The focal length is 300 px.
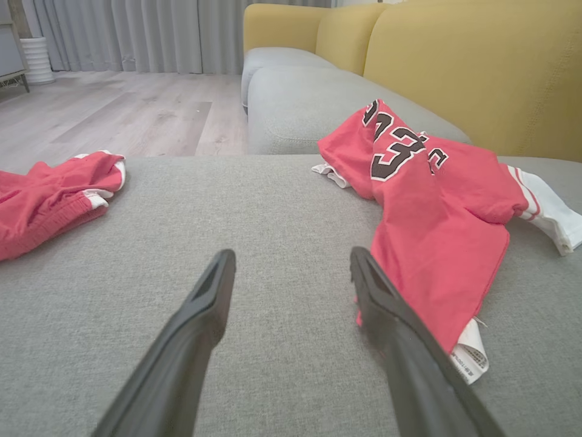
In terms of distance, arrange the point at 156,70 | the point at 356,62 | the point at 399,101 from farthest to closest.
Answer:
the point at 156,70
the point at 356,62
the point at 399,101

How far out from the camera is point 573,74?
612 millimetres

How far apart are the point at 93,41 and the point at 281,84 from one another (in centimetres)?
324.4

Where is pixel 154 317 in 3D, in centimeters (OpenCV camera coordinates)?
(-9.7, 7.1, 20.7)

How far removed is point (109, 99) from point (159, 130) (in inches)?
36.64

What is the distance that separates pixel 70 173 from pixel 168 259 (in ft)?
0.57

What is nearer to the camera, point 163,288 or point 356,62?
point 163,288

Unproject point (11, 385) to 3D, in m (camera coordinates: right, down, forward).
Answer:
(-0.169, 0.101, 0.165)

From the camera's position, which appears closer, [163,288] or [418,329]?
[418,329]

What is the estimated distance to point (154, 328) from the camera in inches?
7.90

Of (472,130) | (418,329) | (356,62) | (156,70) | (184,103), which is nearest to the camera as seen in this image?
(418,329)

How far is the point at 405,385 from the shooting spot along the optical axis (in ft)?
0.20

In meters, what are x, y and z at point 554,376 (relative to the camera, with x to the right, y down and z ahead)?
(0.182, 0.108, 0.191)

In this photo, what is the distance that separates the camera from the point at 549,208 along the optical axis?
1.094 ft

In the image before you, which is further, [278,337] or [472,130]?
[472,130]

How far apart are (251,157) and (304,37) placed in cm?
261.9

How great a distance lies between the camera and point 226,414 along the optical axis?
16.4cm

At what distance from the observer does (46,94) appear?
7.648ft

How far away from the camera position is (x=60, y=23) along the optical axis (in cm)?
300.6

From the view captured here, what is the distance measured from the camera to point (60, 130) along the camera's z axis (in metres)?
1.64

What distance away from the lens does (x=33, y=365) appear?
0.577 feet

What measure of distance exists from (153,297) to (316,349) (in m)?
0.13

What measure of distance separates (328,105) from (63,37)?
12.182 ft
